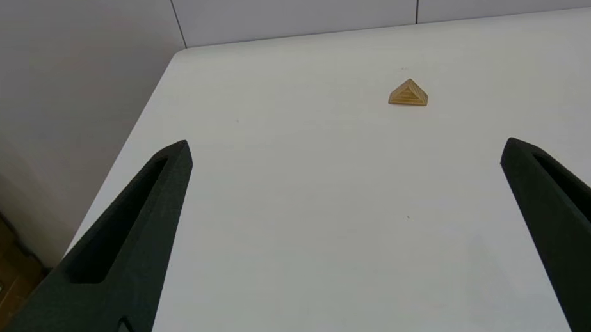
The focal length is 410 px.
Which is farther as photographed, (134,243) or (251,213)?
(251,213)

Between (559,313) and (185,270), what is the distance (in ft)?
0.974

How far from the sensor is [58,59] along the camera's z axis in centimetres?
76.4

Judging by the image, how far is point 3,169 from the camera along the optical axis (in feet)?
3.290

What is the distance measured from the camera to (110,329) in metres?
0.071

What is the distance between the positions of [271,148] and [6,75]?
60.9cm

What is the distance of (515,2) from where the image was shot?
2.184 feet

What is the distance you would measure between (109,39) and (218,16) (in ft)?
0.647

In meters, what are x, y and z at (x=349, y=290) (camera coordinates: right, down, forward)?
(0.044, 0.099, 0.324)

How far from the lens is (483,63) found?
0.570 metres

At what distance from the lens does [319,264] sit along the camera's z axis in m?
0.347

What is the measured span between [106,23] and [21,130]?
34.0 cm

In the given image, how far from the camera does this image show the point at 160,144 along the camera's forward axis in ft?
1.679

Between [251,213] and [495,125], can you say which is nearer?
[251,213]

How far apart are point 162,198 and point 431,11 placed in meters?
0.691

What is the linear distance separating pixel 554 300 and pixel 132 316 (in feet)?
1.036

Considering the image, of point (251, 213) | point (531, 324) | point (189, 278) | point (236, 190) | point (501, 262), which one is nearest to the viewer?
point (531, 324)

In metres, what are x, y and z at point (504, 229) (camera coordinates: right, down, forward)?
(0.182, 0.056, 0.347)

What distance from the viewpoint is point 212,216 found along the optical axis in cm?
40.8

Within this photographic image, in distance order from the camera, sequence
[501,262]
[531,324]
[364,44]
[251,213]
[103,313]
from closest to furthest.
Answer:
[103,313]
[531,324]
[501,262]
[251,213]
[364,44]

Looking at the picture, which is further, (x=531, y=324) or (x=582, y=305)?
(x=531, y=324)

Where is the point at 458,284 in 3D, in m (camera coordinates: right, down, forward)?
(0.128, 0.093, 0.314)

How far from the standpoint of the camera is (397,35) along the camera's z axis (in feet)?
2.206
